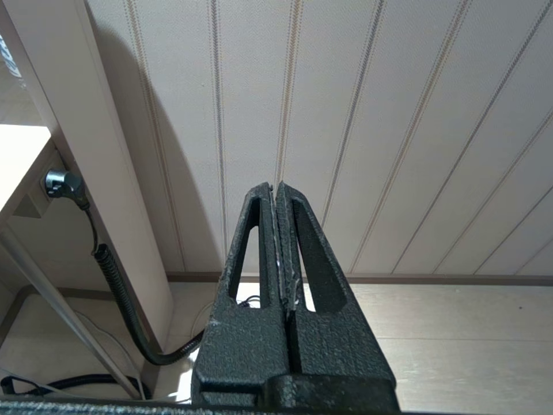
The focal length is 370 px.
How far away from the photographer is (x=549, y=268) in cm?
99.1

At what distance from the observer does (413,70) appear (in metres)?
0.600

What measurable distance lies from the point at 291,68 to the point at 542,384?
1.013m

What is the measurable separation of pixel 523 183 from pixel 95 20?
81.8 centimetres

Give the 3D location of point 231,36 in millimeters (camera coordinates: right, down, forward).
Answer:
(-71, -264, 571)

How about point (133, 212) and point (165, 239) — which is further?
point (165, 239)

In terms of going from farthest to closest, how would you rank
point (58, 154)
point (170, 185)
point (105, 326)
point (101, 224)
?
point (105, 326) > point (170, 185) > point (101, 224) > point (58, 154)

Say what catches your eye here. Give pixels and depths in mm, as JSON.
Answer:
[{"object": "panelled wall", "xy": [389, 115], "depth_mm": 667}]

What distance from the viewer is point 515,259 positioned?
967 millimetres

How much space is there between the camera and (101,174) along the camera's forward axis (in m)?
0.546

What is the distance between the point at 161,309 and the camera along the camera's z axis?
3.139 feet

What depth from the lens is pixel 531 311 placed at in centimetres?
112.2

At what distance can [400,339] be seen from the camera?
3.488 feet

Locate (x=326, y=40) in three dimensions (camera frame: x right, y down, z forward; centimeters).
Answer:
(7.4, -25.2, 57.0)

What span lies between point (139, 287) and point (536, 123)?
780 mm

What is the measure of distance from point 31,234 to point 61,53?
629 mm

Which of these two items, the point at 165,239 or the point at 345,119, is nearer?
the point at 345,119

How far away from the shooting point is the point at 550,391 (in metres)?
0.993
